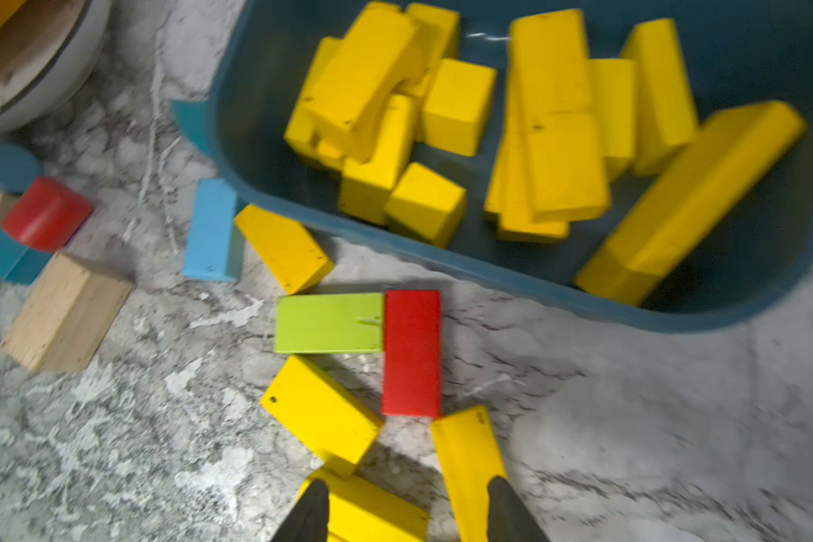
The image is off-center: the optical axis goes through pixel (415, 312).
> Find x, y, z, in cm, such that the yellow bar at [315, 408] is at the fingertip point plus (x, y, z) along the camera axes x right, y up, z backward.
-4.9, 0.0, -8.6
